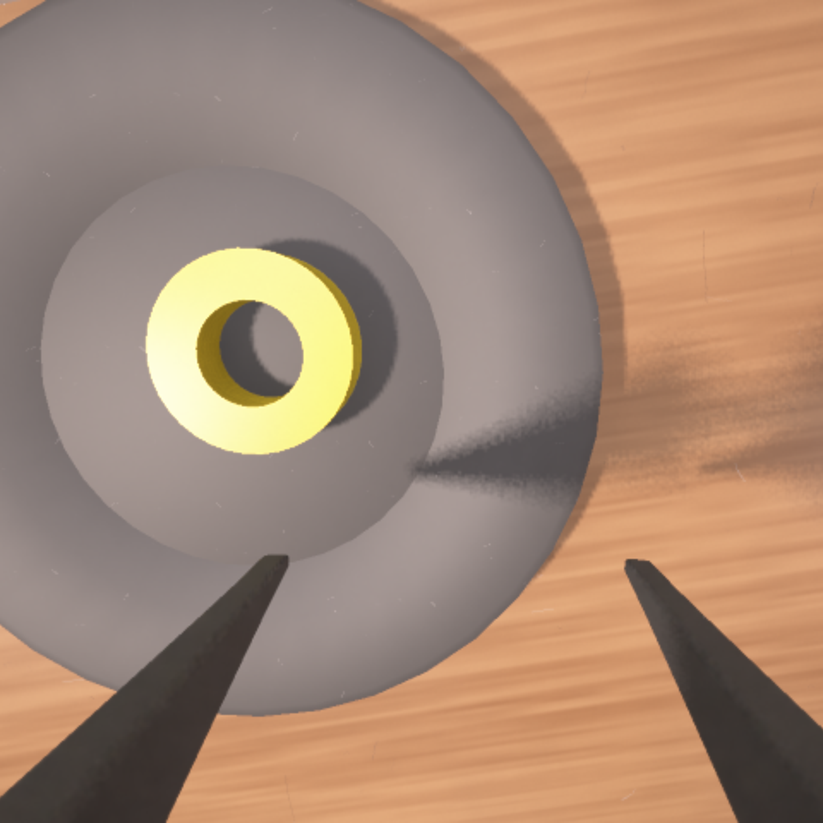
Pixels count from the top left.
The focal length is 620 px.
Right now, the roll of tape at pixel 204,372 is four inches from the gripper tips.
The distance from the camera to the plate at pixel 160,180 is eight inches.
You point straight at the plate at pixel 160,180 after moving four inches left and four inches up.
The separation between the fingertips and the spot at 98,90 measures seven inches.
